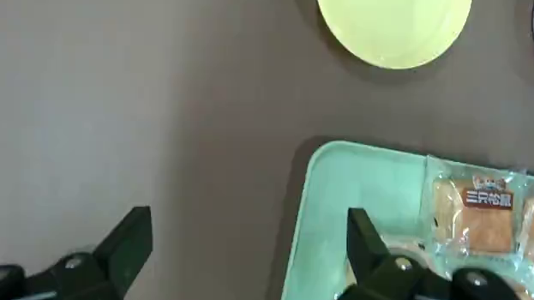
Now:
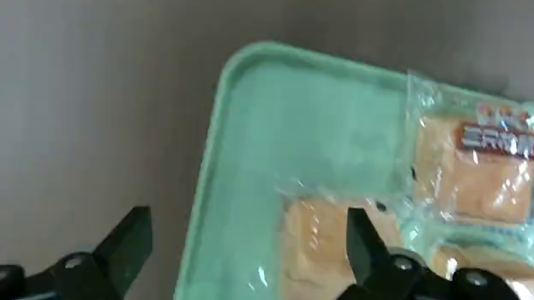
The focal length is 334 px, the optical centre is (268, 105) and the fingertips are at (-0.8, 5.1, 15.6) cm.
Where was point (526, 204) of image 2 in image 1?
[510, 239]
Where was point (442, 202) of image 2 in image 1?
[458, 241]
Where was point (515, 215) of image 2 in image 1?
[505, 247]
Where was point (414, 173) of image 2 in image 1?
[436, 222]
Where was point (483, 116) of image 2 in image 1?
[477, 183]
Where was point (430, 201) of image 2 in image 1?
[450, 241]
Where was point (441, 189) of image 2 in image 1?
[456, 232]
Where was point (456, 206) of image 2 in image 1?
[467, 243]
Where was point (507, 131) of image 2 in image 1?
[492, 192]
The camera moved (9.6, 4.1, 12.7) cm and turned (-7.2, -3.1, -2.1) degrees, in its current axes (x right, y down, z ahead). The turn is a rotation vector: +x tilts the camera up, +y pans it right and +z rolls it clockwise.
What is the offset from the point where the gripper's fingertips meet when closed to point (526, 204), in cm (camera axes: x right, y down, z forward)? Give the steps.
Same point in image 1: (510, 239)
Lens distortion: small
Corrected for the turn = (510, 239) rotated by (7.2, 3.1, 2.1) degrees = (523, 206)
Disparity in x = 523 - 526 = -3 px, too small to triangulate
Depth ≈ 23.3 cm
Right of the camera ≈ 18.2 cm
Down from the camera ≈ 7.0 cm
From the fingertips = (right, down, depth) - fingertips = (18.2, 7.0, 23.3) - (-0.8, 5.1, 15.6) = (19.0, 1.9, 7.7) cm
Is that point where the fingertips would close? no
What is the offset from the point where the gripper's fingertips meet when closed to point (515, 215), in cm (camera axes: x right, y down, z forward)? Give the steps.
Same point in image 1: (505, 247)
Lens distortion: small
Corrected for the turn = (505, 247) rotated by (7.2, 3.1, 2.1) degrees = (517, 213)
Disparity in x = 517 - 515 = 2 px, too small to triangulate
Depth ≈ 23.2 cm
Right of the camera ≈ 17.4 cm
Down from the camera ≈ 7.8 cm
From the fingertips = (right, down, depth) - fingertips = (17.4, 7.8, 23.2) - (-0.8, 5.1, 15.6) = (18.2, 2.7, 7.6) cm
Is that point where the fingertips would close? no
